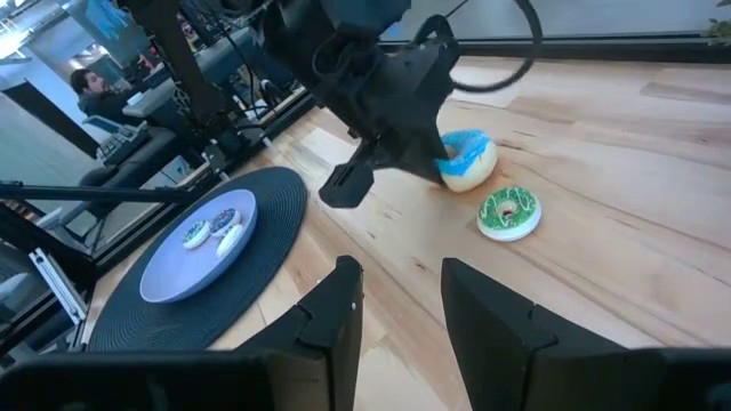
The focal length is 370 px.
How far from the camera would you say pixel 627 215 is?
259 millimetres

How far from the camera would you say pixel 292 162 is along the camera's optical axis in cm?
61.5

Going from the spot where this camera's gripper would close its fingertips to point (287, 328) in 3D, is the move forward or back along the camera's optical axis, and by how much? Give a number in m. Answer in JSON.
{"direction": "back", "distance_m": 0.044}

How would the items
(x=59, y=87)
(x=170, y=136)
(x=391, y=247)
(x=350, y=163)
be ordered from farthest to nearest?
(x=59, y=87), (x=170, y=136), (x=391, y=247), (x=350, y=163)

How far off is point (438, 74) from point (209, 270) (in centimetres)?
35.4

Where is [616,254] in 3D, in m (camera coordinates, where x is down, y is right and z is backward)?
(0.031, 0.166, -0.244)

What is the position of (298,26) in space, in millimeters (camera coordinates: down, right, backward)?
(-120, -45, -246)

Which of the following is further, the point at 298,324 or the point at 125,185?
the point at 125,185

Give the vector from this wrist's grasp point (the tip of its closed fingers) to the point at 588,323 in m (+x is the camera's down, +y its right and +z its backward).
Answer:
(0.052, 0.124, -0.114)

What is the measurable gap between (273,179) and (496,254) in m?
0.41

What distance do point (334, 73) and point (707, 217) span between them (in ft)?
0.87

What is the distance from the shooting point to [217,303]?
1.415 feet

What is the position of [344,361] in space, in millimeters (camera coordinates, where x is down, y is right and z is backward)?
(31, -4, -73)

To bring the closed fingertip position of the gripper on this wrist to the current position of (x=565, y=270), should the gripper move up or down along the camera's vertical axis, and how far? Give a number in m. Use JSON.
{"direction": "down", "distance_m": 0.024}

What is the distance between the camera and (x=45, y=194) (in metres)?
0.61

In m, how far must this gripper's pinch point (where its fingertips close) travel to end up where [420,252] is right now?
0.23

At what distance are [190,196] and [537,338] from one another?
2.466 feet

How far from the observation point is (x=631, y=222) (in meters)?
0.25

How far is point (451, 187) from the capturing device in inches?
13.93

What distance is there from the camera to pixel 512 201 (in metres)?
0.30

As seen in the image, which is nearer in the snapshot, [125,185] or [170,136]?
[125,185]

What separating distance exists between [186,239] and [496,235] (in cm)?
47.2

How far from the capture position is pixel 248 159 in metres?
0.73

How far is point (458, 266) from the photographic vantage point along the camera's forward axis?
99 millimetres

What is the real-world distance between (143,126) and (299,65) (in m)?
1.10

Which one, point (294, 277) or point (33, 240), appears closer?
point (294, 277)

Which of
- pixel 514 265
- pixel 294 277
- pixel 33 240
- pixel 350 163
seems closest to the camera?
pixel 514 265
